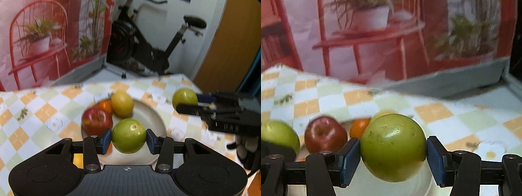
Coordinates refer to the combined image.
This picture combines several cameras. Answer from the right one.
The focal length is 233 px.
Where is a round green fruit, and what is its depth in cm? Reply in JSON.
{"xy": [393, 147], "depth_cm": 12.4}
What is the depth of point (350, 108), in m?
0.436
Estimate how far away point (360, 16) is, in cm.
86.2
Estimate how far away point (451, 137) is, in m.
0.340
